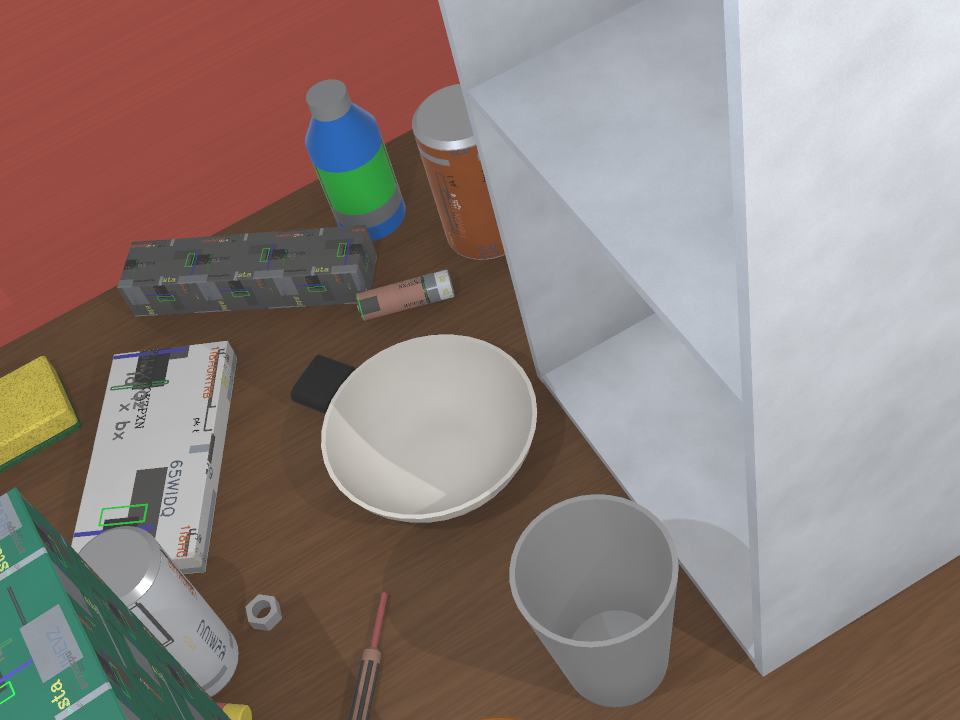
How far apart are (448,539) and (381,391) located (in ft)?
0.385

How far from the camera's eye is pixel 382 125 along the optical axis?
1.303 m

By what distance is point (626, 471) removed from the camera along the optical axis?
80.8 cm

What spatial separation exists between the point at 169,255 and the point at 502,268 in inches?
10.10

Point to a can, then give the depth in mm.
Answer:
(165, 603), 696 mm

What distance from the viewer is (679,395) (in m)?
0.836

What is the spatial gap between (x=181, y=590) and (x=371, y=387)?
209mm

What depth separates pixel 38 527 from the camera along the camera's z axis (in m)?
0.496

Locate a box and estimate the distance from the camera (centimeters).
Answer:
[161, 449], 87.3 centimeters

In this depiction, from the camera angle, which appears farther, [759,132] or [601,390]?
[601,390]

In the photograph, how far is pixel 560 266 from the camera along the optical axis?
0.798 m

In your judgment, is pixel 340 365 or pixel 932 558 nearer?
pixel 932 558

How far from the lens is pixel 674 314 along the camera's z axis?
1.804ft

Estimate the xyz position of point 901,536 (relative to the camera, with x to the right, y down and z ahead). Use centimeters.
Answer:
(22.6, 9.5, 67.6)

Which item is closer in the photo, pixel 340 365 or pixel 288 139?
pixel 340 365

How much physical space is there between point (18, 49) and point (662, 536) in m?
0.717

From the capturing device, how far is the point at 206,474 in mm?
854

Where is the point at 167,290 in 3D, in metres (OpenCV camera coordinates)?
(-0.237, -0.053, 0.955)

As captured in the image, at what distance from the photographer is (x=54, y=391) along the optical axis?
919 millimetres
